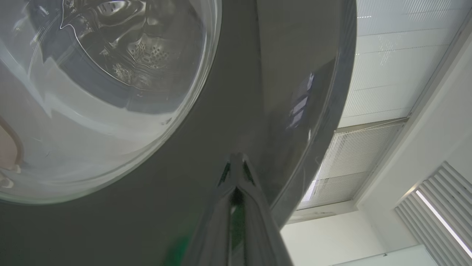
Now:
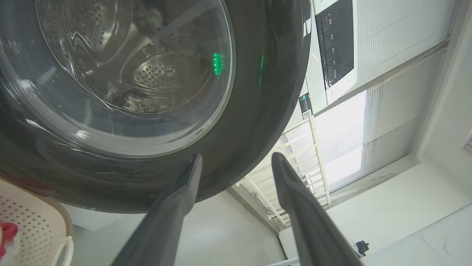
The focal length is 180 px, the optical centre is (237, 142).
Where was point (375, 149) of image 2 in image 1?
[325, 187]
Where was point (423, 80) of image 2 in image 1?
[380, 142]
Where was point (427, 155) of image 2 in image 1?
[364, 206]
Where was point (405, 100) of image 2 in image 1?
[361, 154]
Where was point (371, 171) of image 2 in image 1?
[316, 205]
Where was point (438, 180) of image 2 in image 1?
[366, 229]
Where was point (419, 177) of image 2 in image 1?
[352, 222]
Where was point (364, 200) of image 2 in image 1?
[302, 228]
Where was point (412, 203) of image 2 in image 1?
[339, 242]
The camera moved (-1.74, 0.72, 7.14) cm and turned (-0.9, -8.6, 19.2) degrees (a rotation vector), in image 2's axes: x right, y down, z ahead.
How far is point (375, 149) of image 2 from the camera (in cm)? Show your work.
Same point in image 1: (325, 187)
Lens distortion: small
Without the rotation = (325, 187) rotated by (0.9, 8.6, -19.2) degrees = (372, 149)
Shift in x = 372 - 375 = -3 px, too small to triangulate
Estimated depth: about 224.6 cm
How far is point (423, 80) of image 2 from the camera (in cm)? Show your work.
Same point in image 1: (380, 142)
Lens distortion: too large to triangulate
Estimated depth: about 171.3 cm
